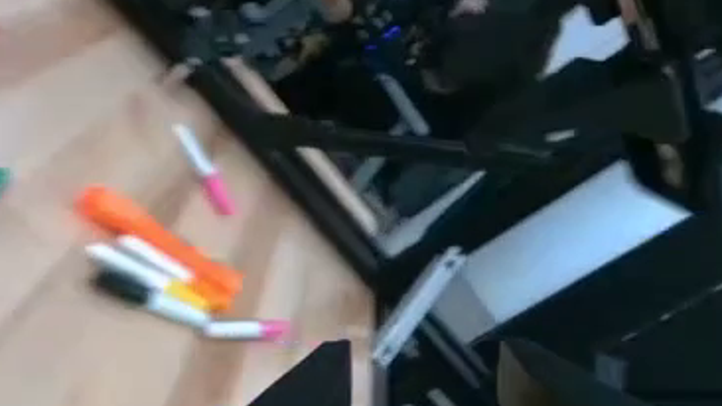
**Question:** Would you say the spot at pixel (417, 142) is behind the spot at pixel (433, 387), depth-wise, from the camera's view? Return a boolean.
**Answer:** false

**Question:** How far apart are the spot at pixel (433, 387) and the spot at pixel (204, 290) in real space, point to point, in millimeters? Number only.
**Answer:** 421

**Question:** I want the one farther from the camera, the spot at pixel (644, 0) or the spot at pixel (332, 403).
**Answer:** spot at pixel (644, 0)

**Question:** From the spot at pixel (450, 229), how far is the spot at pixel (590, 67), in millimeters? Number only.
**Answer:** 440

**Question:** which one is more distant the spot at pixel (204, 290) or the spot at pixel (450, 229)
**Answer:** spot at pixel (450, 229)

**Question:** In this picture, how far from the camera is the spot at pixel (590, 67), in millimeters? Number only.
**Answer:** 251

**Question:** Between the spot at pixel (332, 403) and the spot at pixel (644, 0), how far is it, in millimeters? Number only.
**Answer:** 208

